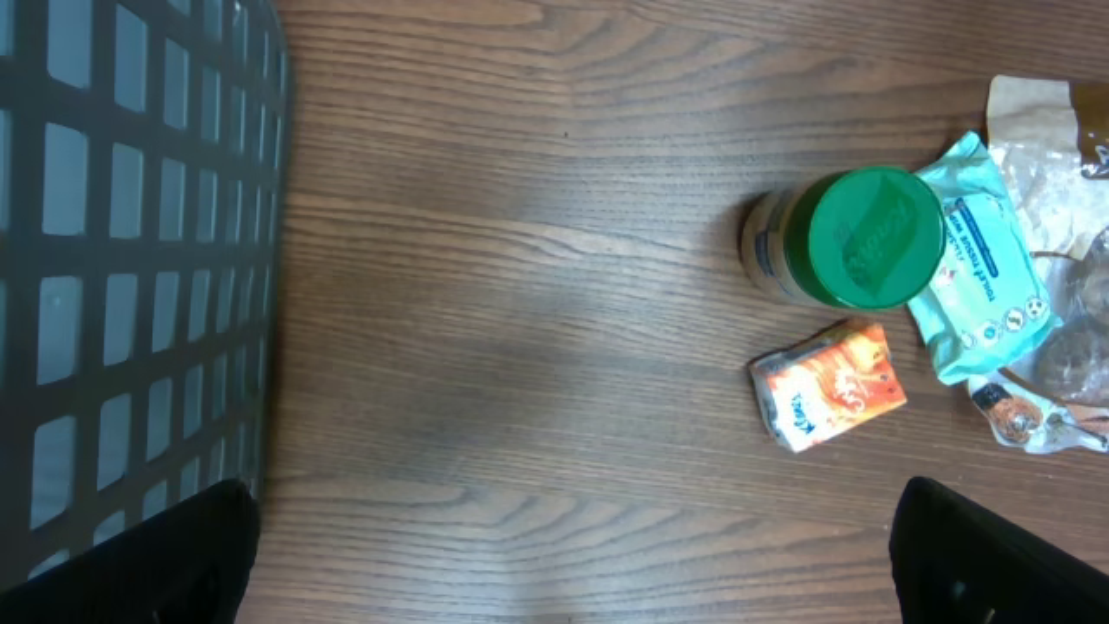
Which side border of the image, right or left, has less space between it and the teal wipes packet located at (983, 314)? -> right
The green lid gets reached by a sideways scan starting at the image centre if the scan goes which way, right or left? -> right
